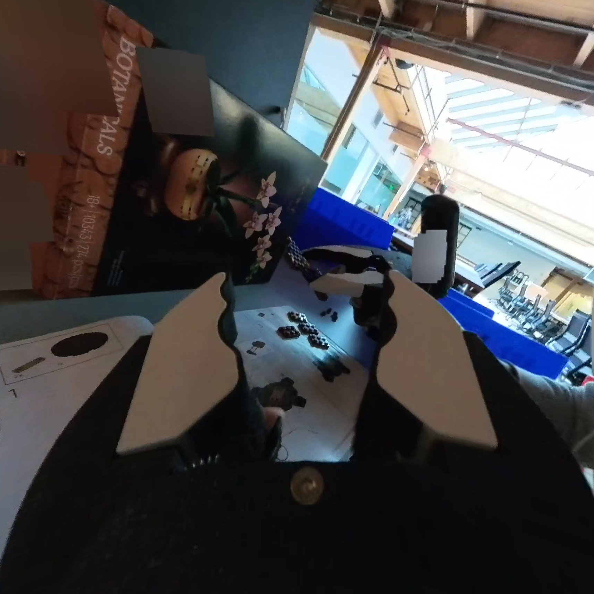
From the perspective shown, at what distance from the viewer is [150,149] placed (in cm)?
20.1

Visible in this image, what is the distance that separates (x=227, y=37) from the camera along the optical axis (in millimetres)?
313

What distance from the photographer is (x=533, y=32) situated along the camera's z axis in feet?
9.972

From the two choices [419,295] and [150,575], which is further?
[419,295]

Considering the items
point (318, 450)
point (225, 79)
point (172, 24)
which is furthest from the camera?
point (225, 79)

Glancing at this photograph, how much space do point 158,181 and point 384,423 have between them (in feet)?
0.753

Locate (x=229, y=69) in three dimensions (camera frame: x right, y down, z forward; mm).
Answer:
(-78, -269, 330)

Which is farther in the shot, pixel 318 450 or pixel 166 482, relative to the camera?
pixel 318 450

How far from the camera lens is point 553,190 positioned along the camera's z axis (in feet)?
15.569

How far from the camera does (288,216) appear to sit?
1.199 ft

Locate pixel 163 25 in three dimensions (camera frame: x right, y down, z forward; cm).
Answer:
(-12.3, -25.3, 26.2)

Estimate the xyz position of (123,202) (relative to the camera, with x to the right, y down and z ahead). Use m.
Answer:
(-0.126, -0.070, 0.210)

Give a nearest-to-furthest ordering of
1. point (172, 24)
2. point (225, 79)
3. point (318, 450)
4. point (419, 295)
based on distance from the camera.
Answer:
point (419, 295) → point (318, 450) → point (172, 24) → point (225, 79)

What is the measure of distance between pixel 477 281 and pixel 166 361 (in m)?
2.073

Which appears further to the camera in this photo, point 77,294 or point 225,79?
point 225,79

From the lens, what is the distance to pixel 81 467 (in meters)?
0.059

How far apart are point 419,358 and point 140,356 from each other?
80mm

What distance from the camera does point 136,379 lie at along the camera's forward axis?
0.252 feet

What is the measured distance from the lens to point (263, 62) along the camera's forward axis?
14.23 inches

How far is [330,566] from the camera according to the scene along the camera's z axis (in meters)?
0.042

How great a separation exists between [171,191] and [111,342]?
0.407 feet

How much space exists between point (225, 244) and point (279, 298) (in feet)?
0.399

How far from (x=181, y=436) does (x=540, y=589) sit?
6.5cm
